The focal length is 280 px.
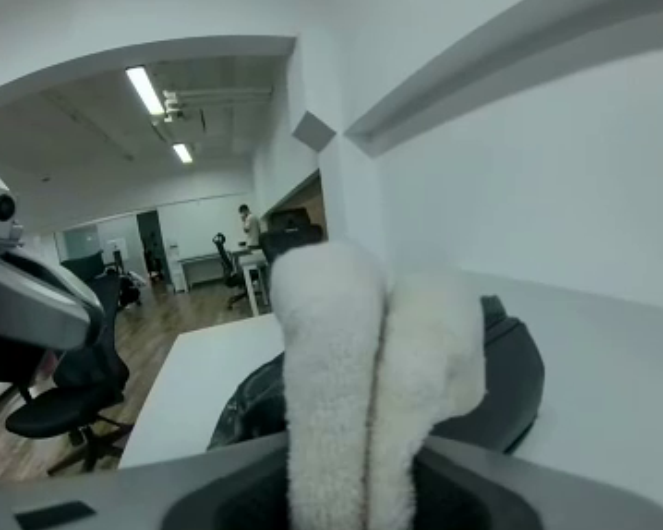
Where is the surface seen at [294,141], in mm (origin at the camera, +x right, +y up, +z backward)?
(-366, 1196, -2607)

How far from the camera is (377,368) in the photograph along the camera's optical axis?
0.09 meters

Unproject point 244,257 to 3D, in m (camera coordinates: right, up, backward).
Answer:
(-0.934, 0.086, -2.960)

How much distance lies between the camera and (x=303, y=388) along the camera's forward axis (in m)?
0.08

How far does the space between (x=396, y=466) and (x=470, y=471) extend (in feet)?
0.07

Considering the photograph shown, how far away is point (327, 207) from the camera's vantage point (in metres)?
1.84

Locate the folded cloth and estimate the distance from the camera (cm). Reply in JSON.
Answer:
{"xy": [359, 431], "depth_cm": 7.1}

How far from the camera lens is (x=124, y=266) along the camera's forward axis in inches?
208.77

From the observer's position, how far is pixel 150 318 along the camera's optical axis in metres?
4.10

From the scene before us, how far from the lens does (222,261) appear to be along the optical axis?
406.0cm

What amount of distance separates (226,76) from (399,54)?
3318 mm

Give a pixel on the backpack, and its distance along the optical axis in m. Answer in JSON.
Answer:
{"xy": [506, 364], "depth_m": 0.170}

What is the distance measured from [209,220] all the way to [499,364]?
6046 mm

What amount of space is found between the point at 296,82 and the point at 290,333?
183.7cm

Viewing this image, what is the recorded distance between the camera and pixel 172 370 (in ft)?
1.67

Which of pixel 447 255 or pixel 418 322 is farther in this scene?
pixel 447 255

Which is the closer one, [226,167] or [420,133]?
[420,133]

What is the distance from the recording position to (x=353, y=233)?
1567 mm

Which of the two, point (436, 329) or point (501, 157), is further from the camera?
point (501, 157)
